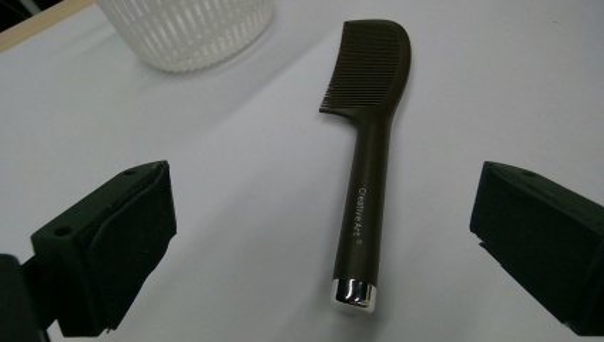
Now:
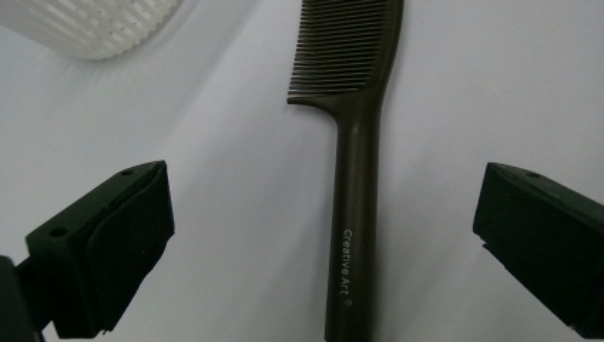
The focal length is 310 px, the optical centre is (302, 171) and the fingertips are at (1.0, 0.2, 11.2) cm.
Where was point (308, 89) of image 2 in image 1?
[336, 101]
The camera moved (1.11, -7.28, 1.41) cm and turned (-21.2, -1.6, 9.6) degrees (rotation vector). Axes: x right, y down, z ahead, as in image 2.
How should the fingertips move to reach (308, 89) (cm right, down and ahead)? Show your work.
Match in image 1: (336, 101)
Lens distortion: small
With the camera's turn undone = (336, 101) rotated by (21.2, 1.6, -9.6) degrees = (326, -44)
Disparity in y = -44 - 89 = -133 px
Pixels from centre = -44 - 171 = -215 px
Depth = (focal length * move down - pixels from centre * move ahead) / disparity = (310 * (-7.28) - (-215) * 1.41) / (-133) = (-2256.8 - (-303.15)) / (-133) = -1953.65 / (-133) = 14.7 cm
Right of the camera = (x - centre x) * depth / focal length = (308 - 302) * 14.7 / 310 = 0.3 cm
Down from the camera = (y - centre y) * depth / focal length = (89 - 171) * 14.7 / 310 = -3.9 cm
Offset = (right, down, depth) - fingertips = (0.3, -3.9, 14.7) - (1.0, 0.2, 11.2) = (-0.7, -4.1, 3.5) cm
Would closing now pinch that exact spot? no
